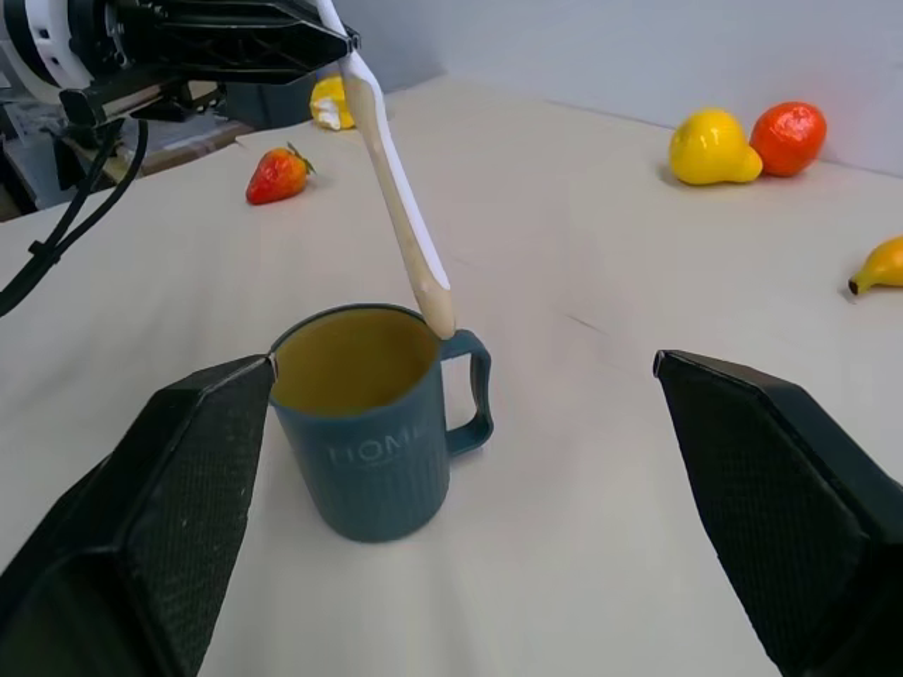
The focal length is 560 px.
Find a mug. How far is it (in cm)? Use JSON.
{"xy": [387, 433], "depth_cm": 21.5}
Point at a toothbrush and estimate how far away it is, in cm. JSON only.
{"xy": [428, 275], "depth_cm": 20.8}
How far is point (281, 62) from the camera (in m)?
0.20
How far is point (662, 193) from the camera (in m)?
0.52
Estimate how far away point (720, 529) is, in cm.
8.1
